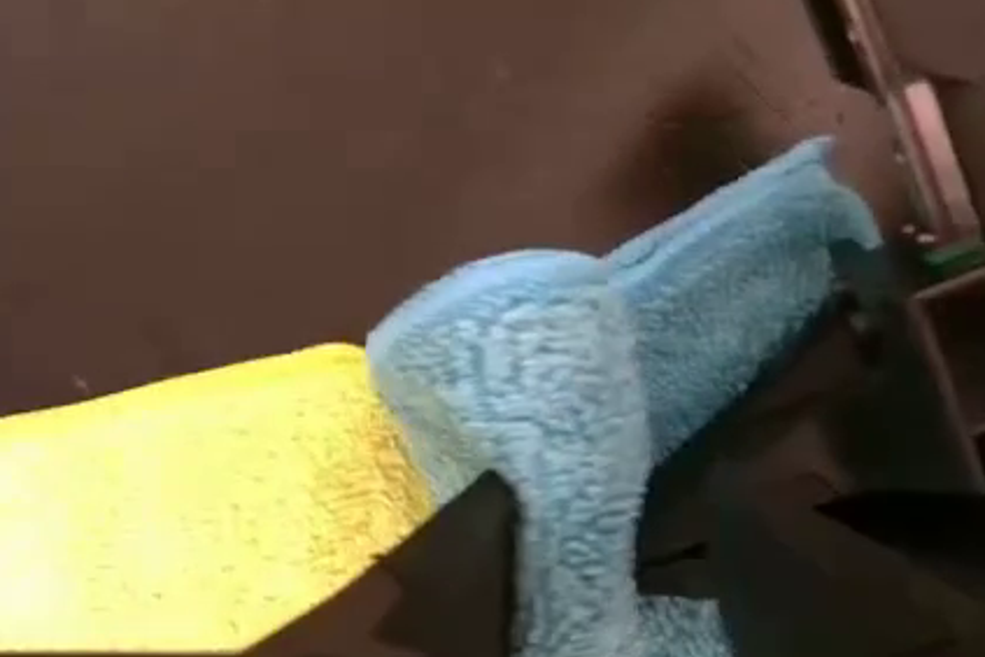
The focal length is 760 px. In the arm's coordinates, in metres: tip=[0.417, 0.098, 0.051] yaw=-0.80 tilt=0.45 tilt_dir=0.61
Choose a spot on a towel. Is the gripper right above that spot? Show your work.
Towel: at (562, 359)
Spot straight below the gripper: (603, 491)
Gap right in the image ~ -0.007 m
Gap up in the image ~ 0.020 m
Image right, in the arm's axes = (cos(yaw), sin(yaw)) = (cos(-0.80), sin(-0.80)) = (0.697, -0.717)
Image up, in the arm's axes = (-sin(yaw), cos(yaw)) = (0.717, 0.697)
Move = gap right * image right + gap up * image up = -0.007 * (0.697, -0.717) + 0.020 * (0.717, 0.697) = (0.009, 0.019) m
Target = tip + move = (0.417, 0.098) + (0.009, 0.019) = (0.426, 0.117) m
Distance to move = sqrt(0.009**2 + 0.019**2) = 0.021 m
Lined up (within 0.02 m)? 0.021 >= 0.02, so no
